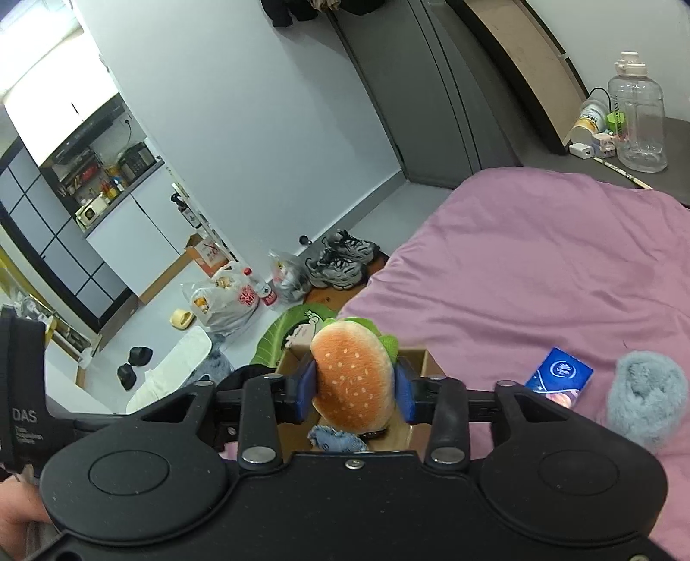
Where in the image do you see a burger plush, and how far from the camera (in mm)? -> x=352, y=380, 124 millimetres
